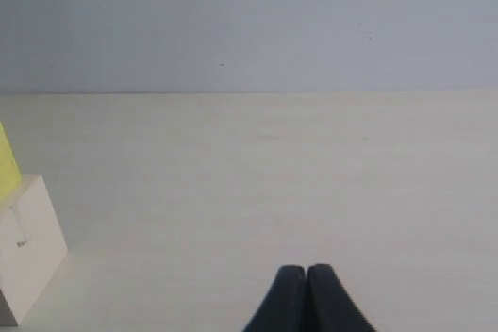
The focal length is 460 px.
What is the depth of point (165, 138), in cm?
57.3
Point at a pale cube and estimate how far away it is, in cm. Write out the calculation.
Location: (28, 250)
Opposite edges: (33, 175), (33, 303)
Size in pixels = 303 - 175 = 128 px
True size ≈ 9.6 cm
Depth = focal length · true size / size in pixels = 460 · 9.6 / 128 = 34.5 cm
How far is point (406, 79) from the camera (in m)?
0.674
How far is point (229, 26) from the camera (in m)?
0.632
